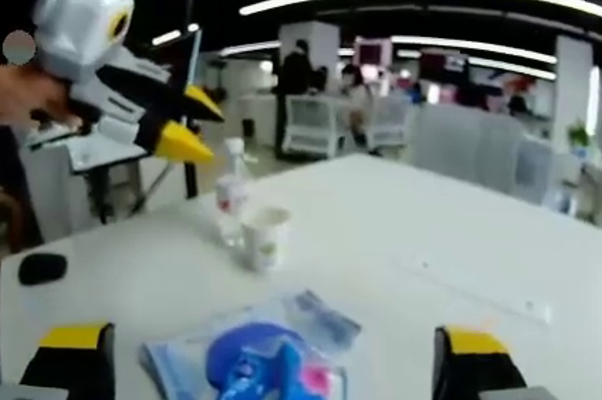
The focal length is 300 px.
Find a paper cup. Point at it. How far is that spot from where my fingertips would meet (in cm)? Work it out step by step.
Where the fingertips would meet: pixel (294, 319), depth ≈ 12.8 cm
Paper cup: pixel (266, 226), depth ≈ 44.3 cm
Forward = object depth − fingertip depth = 44.3 − 12.8 = 31.5 cm
Right of the fingertips ≈ -1.6 cm
Down from the fingertips ≈ -1.2 cm
Distance = √(forward² + right² + down²) = √(31.5² + (-1.6)² + (-1.2)²) = 31.6 cm
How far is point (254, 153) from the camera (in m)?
4.123
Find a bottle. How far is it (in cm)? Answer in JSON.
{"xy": [232, 187], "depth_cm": 46.9}
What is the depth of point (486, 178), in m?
0.971
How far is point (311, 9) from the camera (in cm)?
486.7
